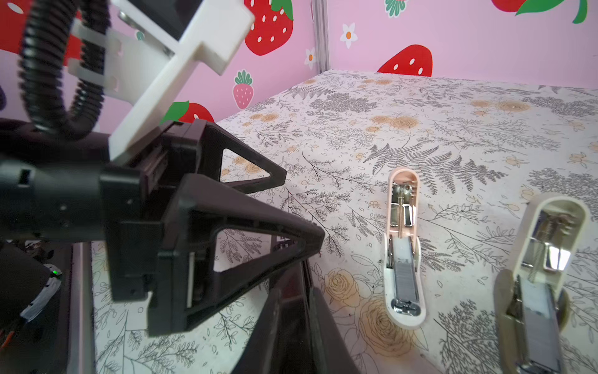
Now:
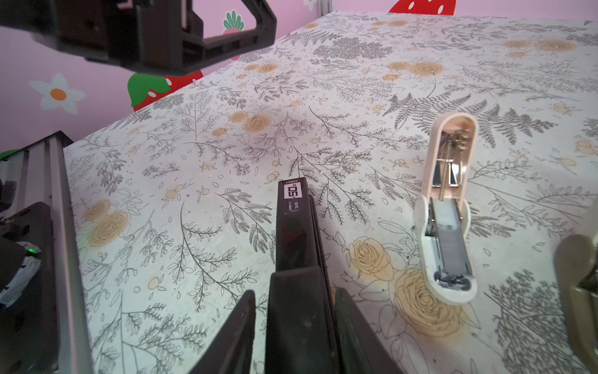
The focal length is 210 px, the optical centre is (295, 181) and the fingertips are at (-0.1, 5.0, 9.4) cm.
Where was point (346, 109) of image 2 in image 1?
[333, 156]
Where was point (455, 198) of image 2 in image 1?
[410, 236]
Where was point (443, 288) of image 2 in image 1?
[398, 313]
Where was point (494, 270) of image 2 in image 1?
[444, 300]
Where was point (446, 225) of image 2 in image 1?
[404, 259]
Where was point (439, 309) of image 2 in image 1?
[395, 333]
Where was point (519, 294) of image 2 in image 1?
[463, 321]
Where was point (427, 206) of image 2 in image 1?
[386, 242]
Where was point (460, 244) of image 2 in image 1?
[412, 275]
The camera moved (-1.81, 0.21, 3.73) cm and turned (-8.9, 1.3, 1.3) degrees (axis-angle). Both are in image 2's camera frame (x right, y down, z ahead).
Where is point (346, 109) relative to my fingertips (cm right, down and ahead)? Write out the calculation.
Same point in image 1: (333, 156)
Lens distortion: small
With the camera's turn undone = (333, 156) rotated by (8.9, -1.3, -1.3) degrees = (328, 121)
Shift in x = 328 − 346 = -18 px
Pixels from centre = 328 − 295 = 33 px
Depth = (focal length × move right − pixels from centre × move ahead) / shift = (210 × (-1.81) − 33 × 3.73) / (-18) = (-380.1 − 123.09) / (-18) = -503.19 / (-18) = 28.0 cm
Right of the camera ≈ 6.9 cm
Down from the camera ≈ -8.9 cm
From the fingertips = (right, down, depth) − fingertips = (6.9, -8.9, 28.0) − (-0.1, 5.0, 9.4) = (7.0, -13.9, 18.6) cm
Between the fingers? no
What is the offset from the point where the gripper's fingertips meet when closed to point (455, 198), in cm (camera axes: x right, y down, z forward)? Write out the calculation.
Same point in image 1: (410, 236)
Lens distortion: small
With the camera's turn undone = (410, 236) rotated by (8.9, -1.3, -1.3) degrees = (402, 199)
Shift in x = 402 − 455 = -53 px
Pixels from centre = 402 − 295 = 107 px
Depth = (focal length × move right − pixels from centre × move ahead) / shift = (210 × (-1.81) − 107 × 3.73) / (-53) = (-380.1 − 399.11) / (-53) = -779.21 / (-53) = 14.7 cm
Right of the camera = (x − centre x) × depth / focal length = (455 − 295) × 14.7 / 210 = 11.2 cm
Down from the camera = (y − centre y) × depth / focal length = (198 − 181) × 14.7 / 210 = 1.2 cm
From the fingertips = (right, down, depth) − fingertips = (11.2, 1.2, 14.7) − (-0.1, 5.0, 9.4) = (11.3, -3.8, 5.3) cm
Between the fingers? no
